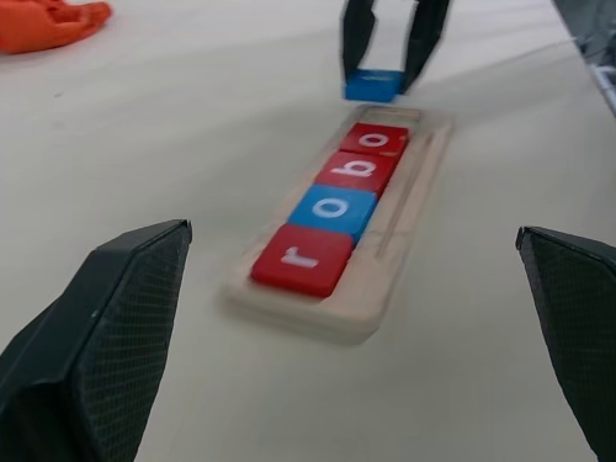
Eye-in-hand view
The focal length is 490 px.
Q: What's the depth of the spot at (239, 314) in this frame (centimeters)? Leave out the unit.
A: 18.1
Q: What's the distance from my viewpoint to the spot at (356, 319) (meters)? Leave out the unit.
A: 0.166
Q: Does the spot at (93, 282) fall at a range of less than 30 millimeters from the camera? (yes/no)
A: No.
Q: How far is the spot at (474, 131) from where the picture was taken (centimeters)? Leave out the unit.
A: 27.8
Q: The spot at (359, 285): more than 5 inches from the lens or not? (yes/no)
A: Yes.
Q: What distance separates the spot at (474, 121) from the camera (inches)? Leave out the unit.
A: 11.4
